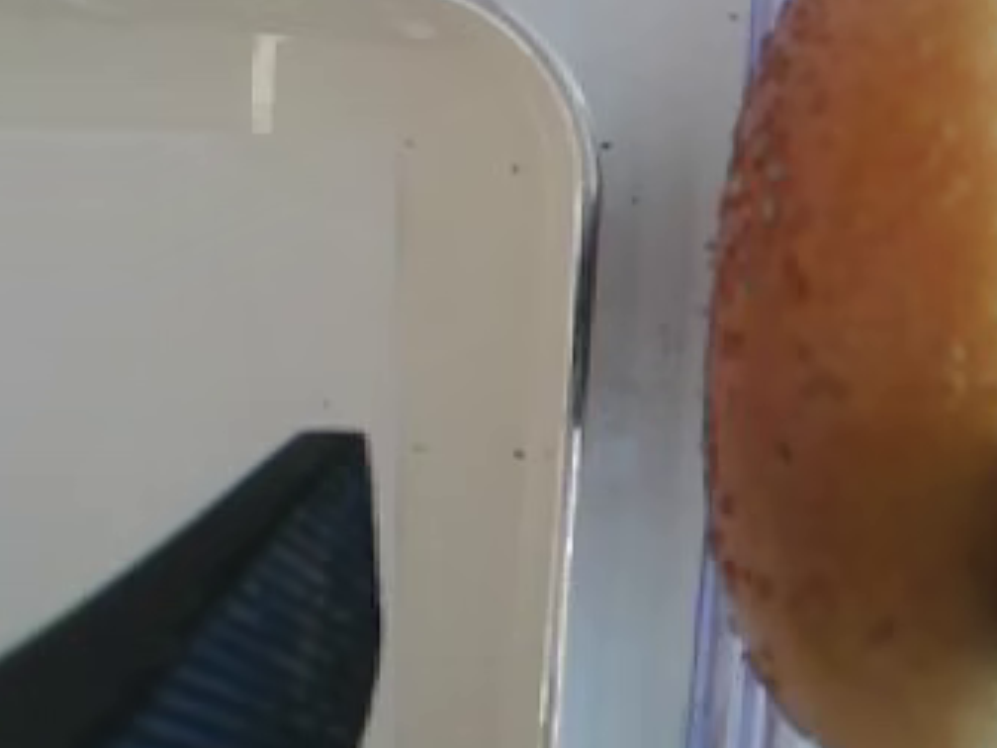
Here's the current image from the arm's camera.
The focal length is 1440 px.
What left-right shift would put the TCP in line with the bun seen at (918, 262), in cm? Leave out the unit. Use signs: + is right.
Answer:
1.7
